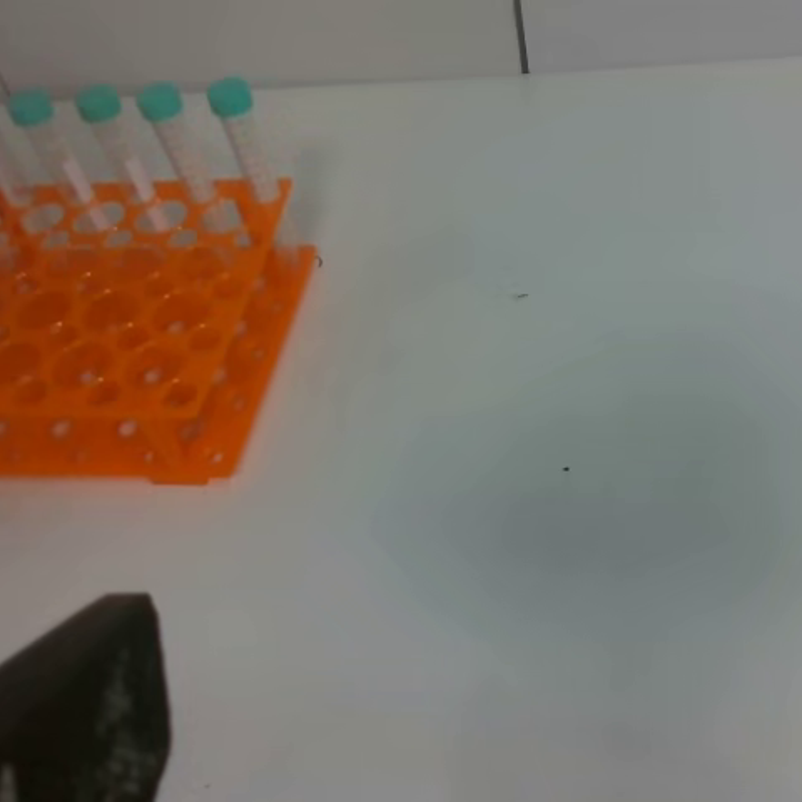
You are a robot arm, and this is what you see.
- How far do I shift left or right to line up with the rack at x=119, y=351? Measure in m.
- 0.187 m to the left
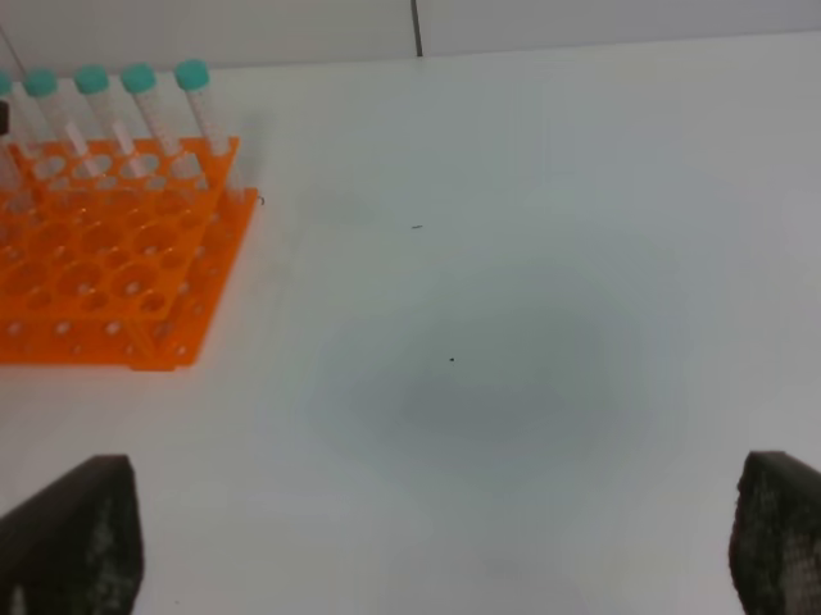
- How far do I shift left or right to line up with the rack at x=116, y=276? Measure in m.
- 0.178 m to the left
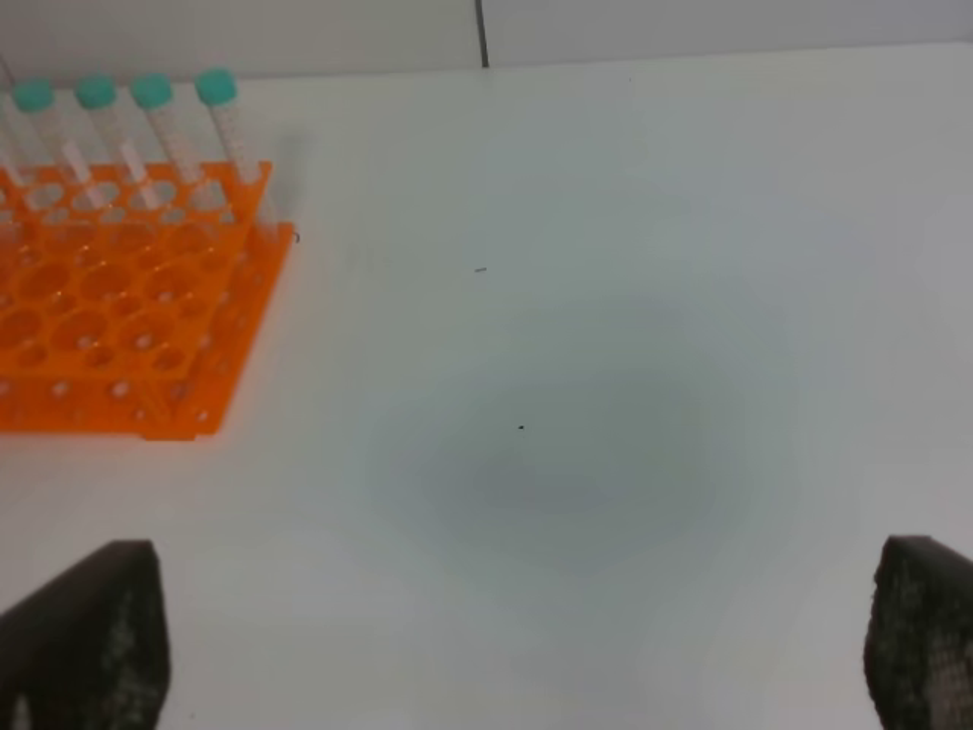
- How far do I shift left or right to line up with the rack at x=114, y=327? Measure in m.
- 0.189 m to the left
